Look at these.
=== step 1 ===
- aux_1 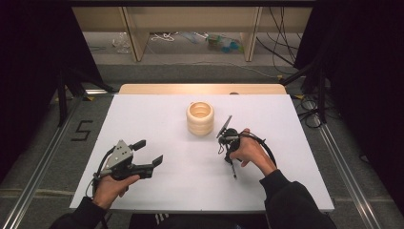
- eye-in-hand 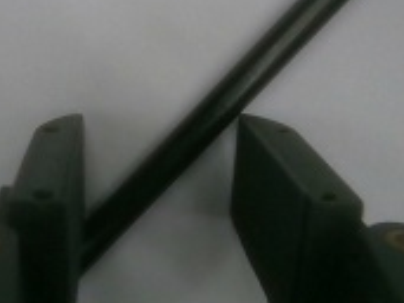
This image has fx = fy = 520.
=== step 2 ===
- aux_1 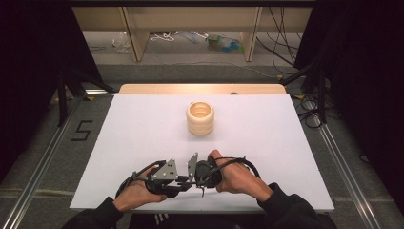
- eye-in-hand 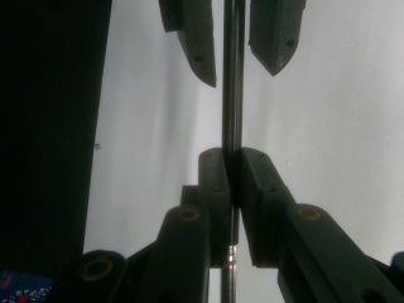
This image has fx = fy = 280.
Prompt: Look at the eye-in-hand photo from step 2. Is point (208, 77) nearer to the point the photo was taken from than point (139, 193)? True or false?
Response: true

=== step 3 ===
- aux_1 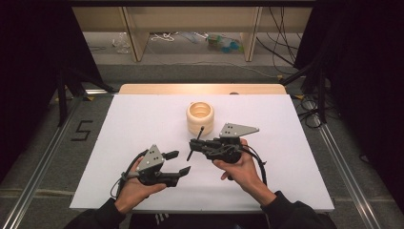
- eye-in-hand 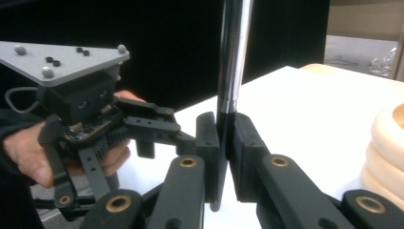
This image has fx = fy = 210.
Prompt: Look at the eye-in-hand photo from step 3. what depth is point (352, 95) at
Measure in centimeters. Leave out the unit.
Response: 39.9

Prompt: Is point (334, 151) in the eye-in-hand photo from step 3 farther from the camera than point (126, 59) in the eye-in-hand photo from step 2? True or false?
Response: true

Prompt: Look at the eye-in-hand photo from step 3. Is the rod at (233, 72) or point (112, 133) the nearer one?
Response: rod at (233, 72)

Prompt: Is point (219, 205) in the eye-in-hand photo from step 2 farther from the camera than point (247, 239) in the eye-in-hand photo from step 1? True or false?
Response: false

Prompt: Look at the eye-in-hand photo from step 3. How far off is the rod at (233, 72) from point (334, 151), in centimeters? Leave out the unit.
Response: 29.2

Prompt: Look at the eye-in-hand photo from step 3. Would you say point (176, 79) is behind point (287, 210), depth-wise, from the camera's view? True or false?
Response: true

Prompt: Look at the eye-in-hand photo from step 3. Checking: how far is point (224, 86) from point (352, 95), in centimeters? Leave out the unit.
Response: 42.6

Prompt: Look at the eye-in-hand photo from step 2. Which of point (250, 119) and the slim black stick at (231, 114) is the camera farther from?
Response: point (250, 119)

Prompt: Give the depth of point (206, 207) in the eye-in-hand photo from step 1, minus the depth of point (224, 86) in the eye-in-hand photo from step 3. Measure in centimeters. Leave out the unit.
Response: 3.5

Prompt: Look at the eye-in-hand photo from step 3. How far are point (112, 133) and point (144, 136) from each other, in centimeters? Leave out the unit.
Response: 2.8

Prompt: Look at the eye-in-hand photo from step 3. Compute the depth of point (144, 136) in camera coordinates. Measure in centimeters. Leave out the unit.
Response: 19.1

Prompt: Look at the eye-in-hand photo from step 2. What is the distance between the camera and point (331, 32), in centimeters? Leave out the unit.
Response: 16.8

